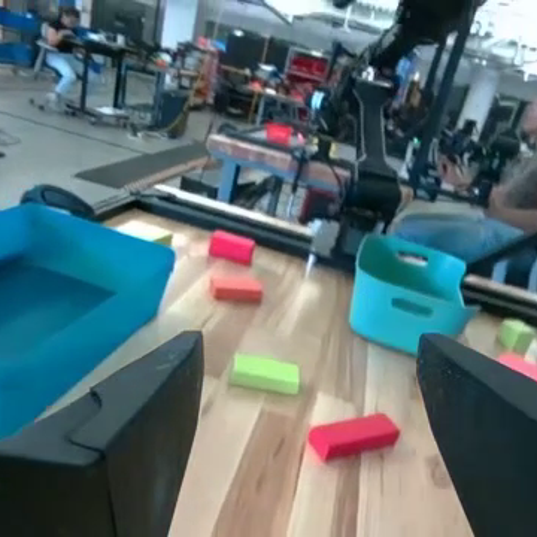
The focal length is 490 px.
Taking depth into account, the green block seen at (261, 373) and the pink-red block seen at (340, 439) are 9.3 centimetres apart.
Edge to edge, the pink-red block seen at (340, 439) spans 2.7 centimetres.
